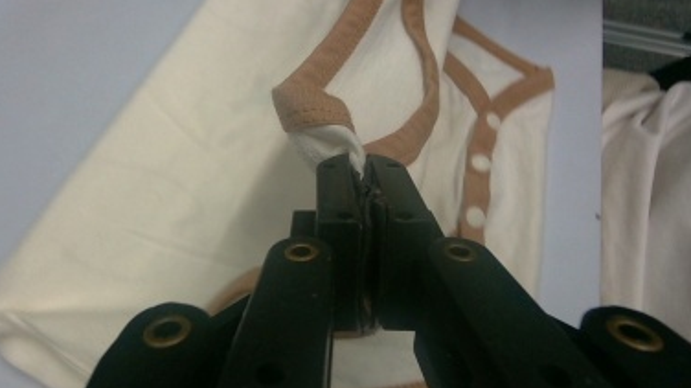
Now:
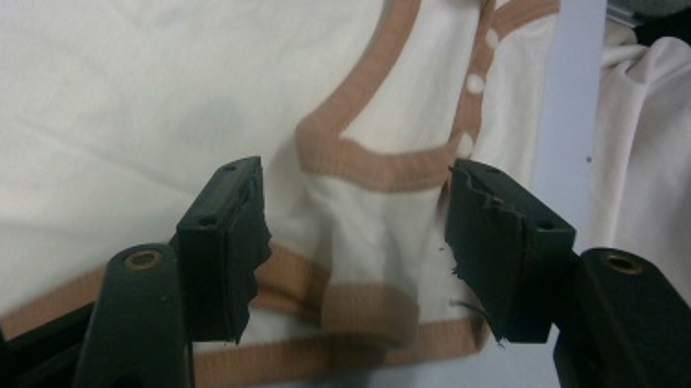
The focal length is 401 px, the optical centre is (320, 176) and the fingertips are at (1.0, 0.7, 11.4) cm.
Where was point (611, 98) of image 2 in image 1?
[627, 150]
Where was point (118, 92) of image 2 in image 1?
[196, 201]
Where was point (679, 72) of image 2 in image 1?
out of view
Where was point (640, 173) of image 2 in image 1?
[661, 221]
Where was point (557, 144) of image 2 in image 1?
[565, 206]
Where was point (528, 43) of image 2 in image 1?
[527, 120]
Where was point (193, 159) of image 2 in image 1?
[250, 243]
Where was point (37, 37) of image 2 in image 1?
[139, 169]
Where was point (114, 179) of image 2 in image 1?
[195, 267]
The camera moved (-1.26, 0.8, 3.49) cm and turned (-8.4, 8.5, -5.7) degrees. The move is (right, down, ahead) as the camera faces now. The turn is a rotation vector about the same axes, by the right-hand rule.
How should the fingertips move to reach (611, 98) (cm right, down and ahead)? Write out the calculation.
Same point in image 1: (627, 150)
Lens distortion: small
Corrected for the turn = (627, 150) rotated by (8.4, -8.5, 5.7) degrees = (549, 121)
Shift in x = 549 - 611 = -62 px
Pixels from centre = 549 - 320 = 229 px
Depth = (focal length · move right - pixels from centre · move ahead) / shift = (401 · (-1.26) - 229 · 3.49) / (-62) = (-505.26 - 799.21) / (-62) = -1304.47 / (-62) = 21.0 cm
Right of the camera ≈ 15.4 cm
Down from the camera ≈ -4.2 cm
Offset = (right, down, depth) - fingertips = (15.4, -4.2, 21.0) - (1.0, 0.7, 11.4) = (14.4, -4.9, 9.6) cm
Between the fingers? no
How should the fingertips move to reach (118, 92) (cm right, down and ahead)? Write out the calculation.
Same point in image 1: (196, 201)
Lens distortion: small
Corrected for the turn = (196, 201) rotated by (8.4, -8.5, 5.7) degrees = (127, 125)
Shift in y = 125 - 92 = 33 px
Pixels from centre = 125 - 176 = -51 px
Depth = (focal length · move down - pixels from centre · move ahead) / shift = (401 · 0.8 - (-51) · 3.49) / 33 = (320.8 - (-177.99)) / 33 = 498.79 / 33 = 15.1 cm
Right of the camera = (x - centre x) · depth / focal length = (118 - 320) · 15.1 / 401 = -7.6 cm
Down from the camera = (y - centre y) · depth / focal length = (92 - 176) · 15.1 / 401 = -3.2 cm
Offset = (right, down, depth) - fingertips = (-7.6, -3.2, 15.1) - (1.0, 0.7, 11.4) = (-8.6, -3.9, 3.7) cm
Between the fingers? no
